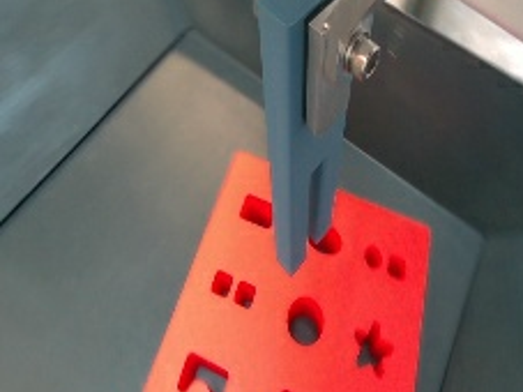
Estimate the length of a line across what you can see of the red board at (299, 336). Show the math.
Physical span: about 22.9 cm
Edge pixels: (184, 292), (416, 381)
Span in the image = sqrt((416 - 184)^2 + (381 - 292)^2) = 248 px
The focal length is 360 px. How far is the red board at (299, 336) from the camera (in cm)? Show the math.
Depth = focal length * physical span / span in the image = 360 * 22.9 / 248 = 33.2 cm
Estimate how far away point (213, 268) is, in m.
0.366
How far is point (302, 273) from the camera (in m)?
0.367
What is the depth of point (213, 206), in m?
0.451
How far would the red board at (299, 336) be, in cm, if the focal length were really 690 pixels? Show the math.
Depth = focal length * physical span / span in the image = 690 * 22.9 / 248 = 63.7 cm
